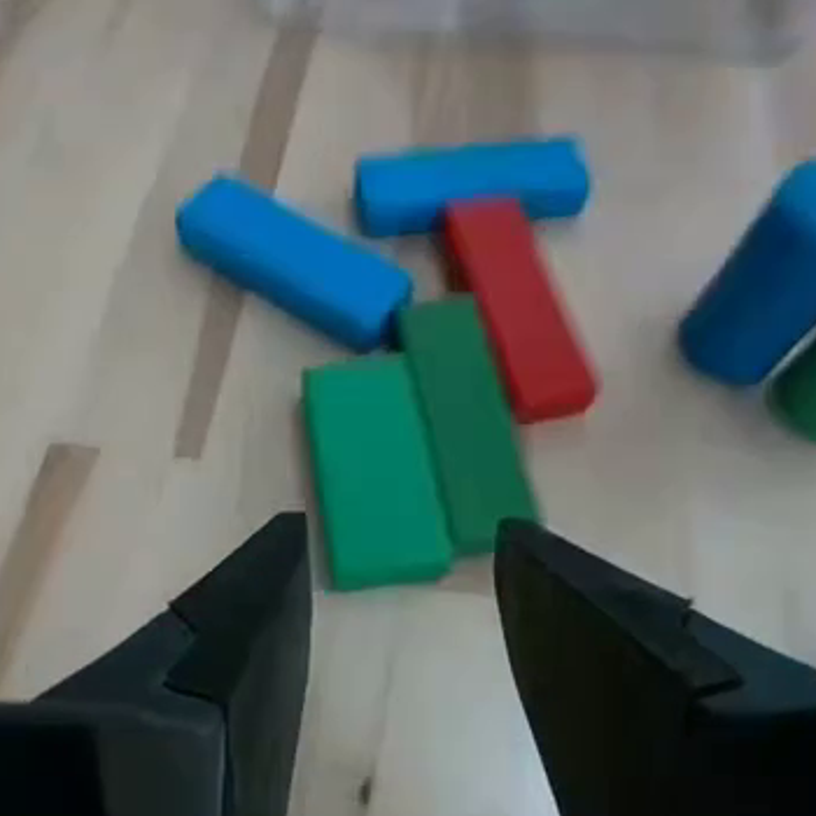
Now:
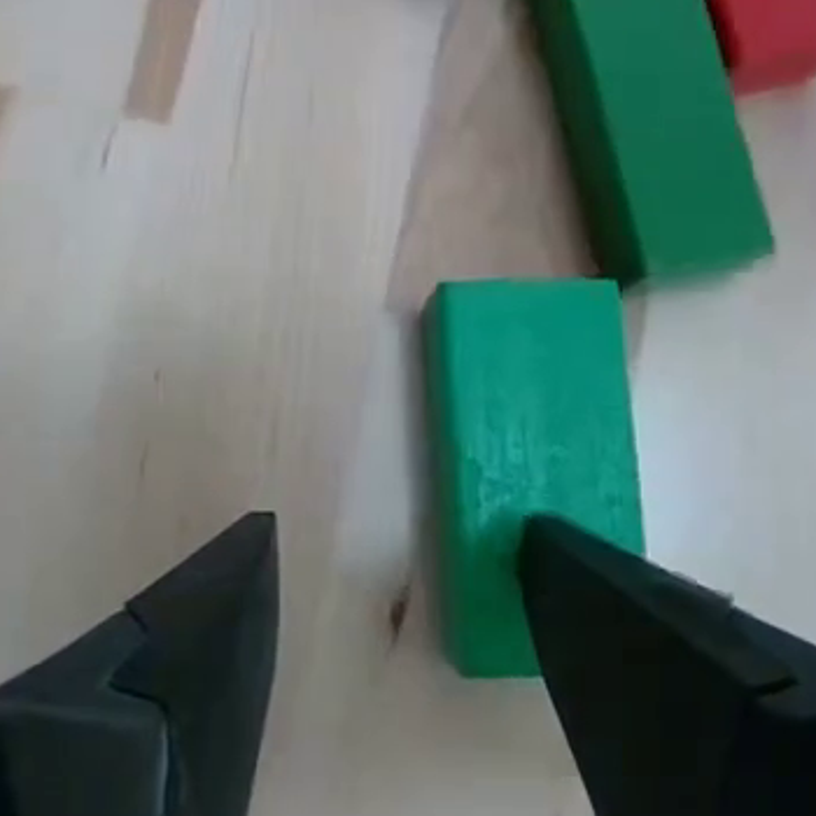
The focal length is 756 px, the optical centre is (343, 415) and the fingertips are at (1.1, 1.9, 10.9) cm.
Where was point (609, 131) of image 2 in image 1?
[442, 454]
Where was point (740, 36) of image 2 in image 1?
[521, 391]
